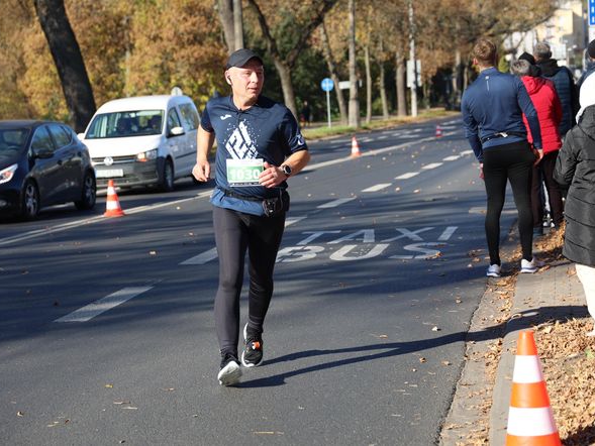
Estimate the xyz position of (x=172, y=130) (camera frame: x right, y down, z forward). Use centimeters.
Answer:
(-244, -180, 2371)

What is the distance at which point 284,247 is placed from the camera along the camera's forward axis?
44.2ft

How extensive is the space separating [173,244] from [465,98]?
5.07 meters

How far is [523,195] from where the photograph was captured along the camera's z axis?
1042cm

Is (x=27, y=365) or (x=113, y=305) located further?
(x=113, y=305)

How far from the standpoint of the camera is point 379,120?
251 feet

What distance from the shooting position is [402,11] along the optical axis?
71.2 m

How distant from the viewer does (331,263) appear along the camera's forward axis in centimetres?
1198

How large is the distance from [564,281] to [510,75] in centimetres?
186

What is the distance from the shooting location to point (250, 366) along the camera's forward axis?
7.29m

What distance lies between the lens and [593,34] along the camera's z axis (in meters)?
23.0

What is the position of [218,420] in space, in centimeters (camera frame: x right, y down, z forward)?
(-39, 98, 606)

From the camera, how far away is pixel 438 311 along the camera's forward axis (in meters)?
9.10

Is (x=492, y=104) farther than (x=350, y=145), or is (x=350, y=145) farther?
(x=350, y=145)

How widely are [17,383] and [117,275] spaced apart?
463 cm

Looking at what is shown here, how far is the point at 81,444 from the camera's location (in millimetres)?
5700

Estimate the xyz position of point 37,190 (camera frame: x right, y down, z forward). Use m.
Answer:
(-4.01, -0.51, 18.80)

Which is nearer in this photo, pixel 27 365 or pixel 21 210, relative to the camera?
pixel 27 365

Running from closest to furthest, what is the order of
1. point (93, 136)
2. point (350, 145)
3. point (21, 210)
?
point (21, 210) → point (93, 136) → point (350, 145)

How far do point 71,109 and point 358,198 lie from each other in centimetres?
1599

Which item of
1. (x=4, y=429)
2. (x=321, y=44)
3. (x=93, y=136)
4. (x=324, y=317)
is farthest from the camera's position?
(x=321, y=44)

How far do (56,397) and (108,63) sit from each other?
6141 centimetres

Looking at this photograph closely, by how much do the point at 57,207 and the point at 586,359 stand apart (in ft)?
53.8
